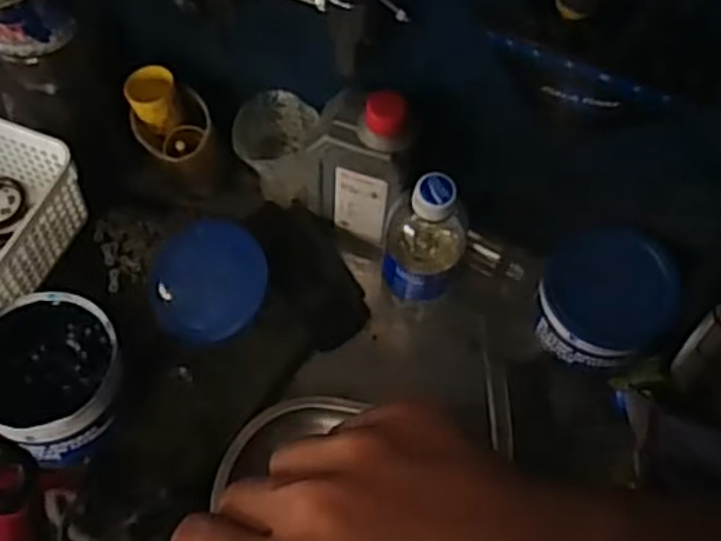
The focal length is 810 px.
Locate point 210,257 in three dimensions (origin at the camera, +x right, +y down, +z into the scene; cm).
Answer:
(-12.6, -1.1, 68.8)

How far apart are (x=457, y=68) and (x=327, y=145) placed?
0.109 m

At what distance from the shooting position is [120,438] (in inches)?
24.74

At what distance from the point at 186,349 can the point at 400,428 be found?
43.7cm

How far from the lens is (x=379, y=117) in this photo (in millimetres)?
574

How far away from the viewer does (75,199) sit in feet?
2.178

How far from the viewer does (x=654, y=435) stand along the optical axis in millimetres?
604

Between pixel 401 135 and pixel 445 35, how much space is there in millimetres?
81

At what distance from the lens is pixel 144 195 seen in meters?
0.726

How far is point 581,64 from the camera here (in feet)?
1.463

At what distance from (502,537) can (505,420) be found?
39.8 centimetres

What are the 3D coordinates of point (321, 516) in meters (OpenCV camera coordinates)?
(-0.011, 0.071, 0.236)

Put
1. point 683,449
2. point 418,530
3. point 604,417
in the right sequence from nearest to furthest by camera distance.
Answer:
1. point 418,530
2. point 683,449
3. point 604,417

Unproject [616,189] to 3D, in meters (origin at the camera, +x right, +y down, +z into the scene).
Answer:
(0.192, -0.060, 0.596)

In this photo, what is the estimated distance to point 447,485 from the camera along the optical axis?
24.7 cm

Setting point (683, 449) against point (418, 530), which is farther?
point (683, 449)

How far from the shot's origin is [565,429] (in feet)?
2.094

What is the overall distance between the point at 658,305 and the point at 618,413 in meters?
0.095

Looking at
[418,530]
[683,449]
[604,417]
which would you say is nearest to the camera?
[418,530]

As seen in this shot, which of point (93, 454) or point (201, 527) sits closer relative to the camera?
point (201, 527)

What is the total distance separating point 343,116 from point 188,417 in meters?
0.264

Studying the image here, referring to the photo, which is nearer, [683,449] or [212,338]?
[683,449]

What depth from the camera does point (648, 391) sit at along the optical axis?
62.2 cm
